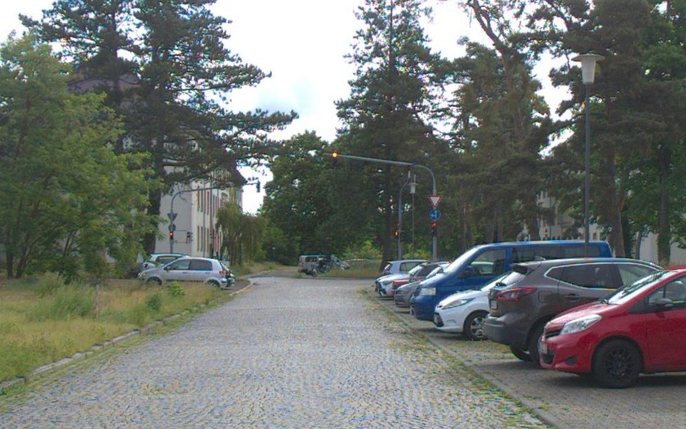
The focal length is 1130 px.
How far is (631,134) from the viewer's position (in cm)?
4754

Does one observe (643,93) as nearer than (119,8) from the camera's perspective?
Yes

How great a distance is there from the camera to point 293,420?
10507mm

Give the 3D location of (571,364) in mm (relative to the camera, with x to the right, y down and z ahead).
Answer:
(2881, 1796, 14064)

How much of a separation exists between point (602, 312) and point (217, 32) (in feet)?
196

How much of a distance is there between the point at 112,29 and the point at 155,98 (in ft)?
19.3

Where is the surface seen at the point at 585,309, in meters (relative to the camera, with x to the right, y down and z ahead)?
(3.15, 1.17, 14.46)

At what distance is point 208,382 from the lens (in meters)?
14.1

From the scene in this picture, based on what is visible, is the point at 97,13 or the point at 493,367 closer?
the point at 493,367

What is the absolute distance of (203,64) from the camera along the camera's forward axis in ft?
234

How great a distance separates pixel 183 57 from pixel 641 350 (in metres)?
59.4

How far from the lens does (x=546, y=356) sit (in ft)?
49.5

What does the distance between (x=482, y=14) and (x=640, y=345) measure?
185 feet

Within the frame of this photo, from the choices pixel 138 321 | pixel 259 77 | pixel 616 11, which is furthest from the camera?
pixel 259 77

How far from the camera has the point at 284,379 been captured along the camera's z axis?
47.2 ft

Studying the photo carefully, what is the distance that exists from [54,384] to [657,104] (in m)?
39.8

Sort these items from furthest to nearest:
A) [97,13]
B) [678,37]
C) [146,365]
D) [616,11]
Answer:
[97,13] > [678,37] > [616,11] > [146,365]

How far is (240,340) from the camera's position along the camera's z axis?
21667mm

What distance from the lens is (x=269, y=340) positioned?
21497mm

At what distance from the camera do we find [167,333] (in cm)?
2449

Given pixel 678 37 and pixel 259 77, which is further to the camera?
pixel 259 77

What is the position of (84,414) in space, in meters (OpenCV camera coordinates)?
(-2.61, 1.93, 11.44)

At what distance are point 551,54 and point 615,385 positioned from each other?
36015 millimetres
